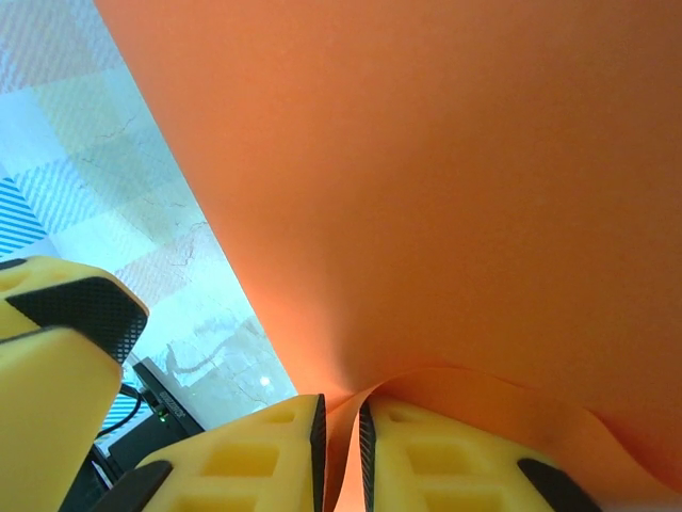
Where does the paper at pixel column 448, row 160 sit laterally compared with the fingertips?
1.1 cm right

